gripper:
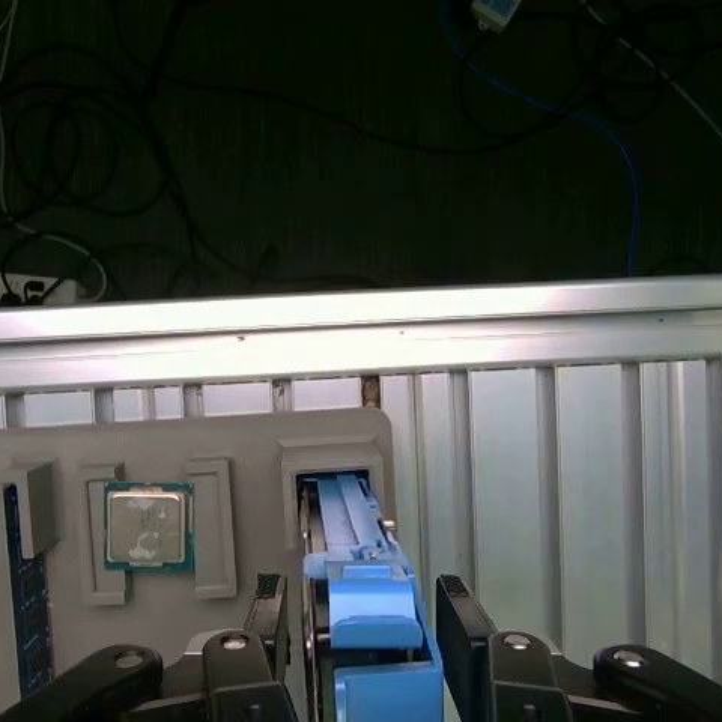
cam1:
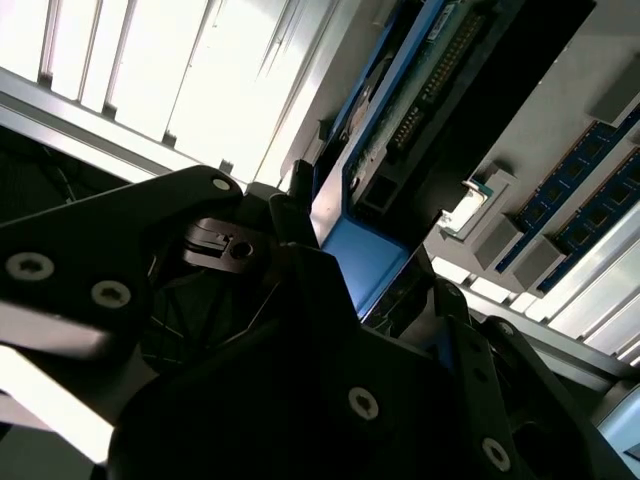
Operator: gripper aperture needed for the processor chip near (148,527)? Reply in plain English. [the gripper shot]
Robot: That'd be about 0.036m.
